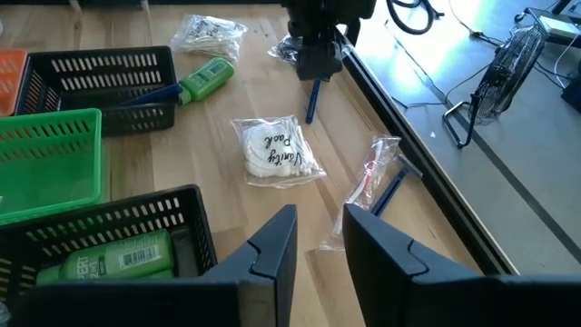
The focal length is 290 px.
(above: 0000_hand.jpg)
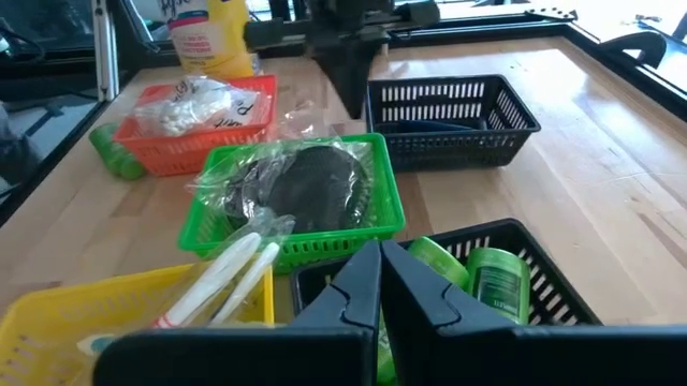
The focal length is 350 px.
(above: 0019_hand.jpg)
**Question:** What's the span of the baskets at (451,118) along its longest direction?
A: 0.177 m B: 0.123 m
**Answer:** A: 0.177 m

